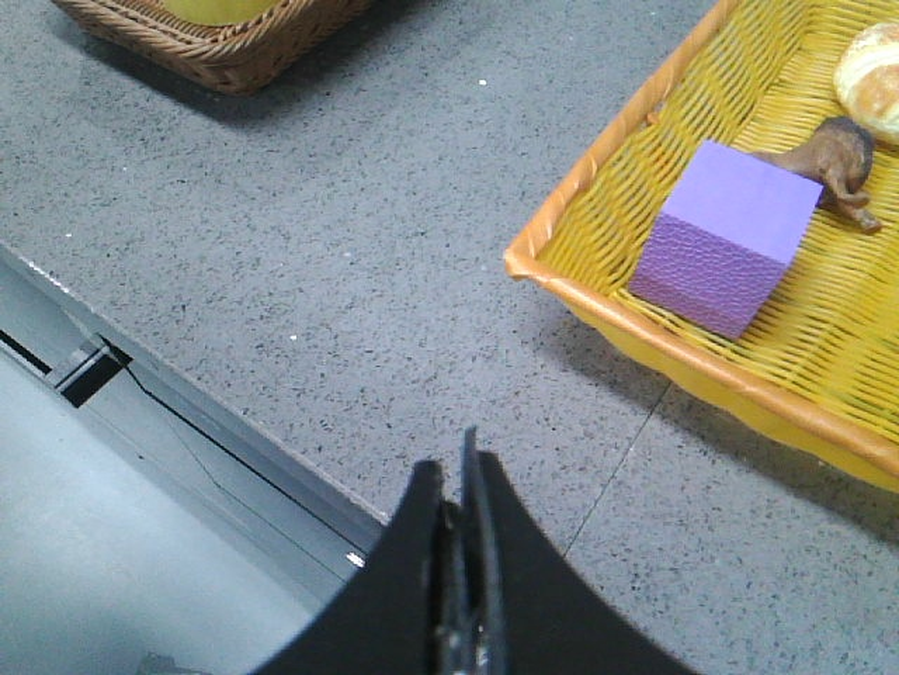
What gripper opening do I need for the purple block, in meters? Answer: 0.058
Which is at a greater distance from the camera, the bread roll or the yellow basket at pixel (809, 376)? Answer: bread roll
